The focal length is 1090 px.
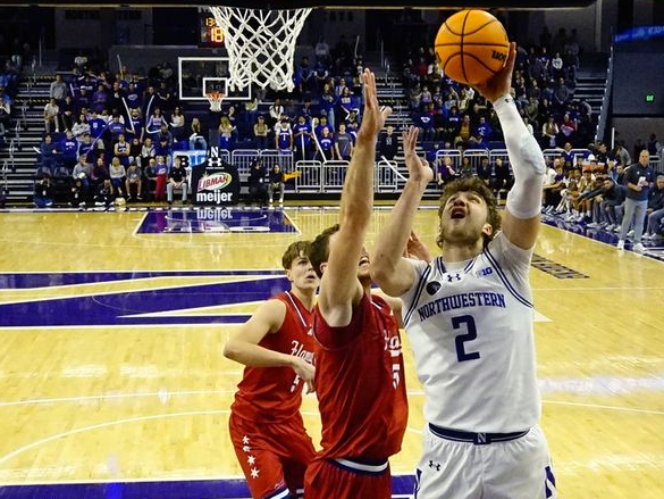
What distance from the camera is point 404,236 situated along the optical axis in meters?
3.79

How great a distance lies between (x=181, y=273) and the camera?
16.2m

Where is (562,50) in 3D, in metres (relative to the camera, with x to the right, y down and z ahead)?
(7.42, -6.40, 35.08)

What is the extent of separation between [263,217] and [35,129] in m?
9.66

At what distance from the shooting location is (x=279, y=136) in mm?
29035

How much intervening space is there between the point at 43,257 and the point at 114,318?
558 cm

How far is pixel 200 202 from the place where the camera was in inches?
1079

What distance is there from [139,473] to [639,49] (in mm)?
31664

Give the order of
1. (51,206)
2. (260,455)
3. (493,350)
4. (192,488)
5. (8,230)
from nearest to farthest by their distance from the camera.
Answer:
(493,350) < (260,455) < (192,488) < (8,230) < (51,206)

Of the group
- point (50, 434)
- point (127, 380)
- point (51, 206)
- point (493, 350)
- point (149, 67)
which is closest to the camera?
point (493, 350)

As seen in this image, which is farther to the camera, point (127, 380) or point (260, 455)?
point (127, 380)

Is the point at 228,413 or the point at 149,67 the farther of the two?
the point at 149,67

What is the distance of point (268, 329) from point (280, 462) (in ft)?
2.01

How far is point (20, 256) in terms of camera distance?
18085 millimetres

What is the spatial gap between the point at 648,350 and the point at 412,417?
3.60 meters

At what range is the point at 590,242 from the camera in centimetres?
2023

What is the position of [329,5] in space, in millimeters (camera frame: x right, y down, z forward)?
(-13, -1552, 7010)

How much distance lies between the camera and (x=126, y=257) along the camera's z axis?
704 inches

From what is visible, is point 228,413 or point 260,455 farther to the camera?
point 228,413

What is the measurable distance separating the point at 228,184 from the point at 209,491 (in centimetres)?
2131

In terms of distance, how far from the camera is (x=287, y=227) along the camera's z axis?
22290 millimetres

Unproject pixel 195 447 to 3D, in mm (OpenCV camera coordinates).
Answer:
(-969, 1407, 7825)

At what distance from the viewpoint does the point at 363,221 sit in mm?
3432
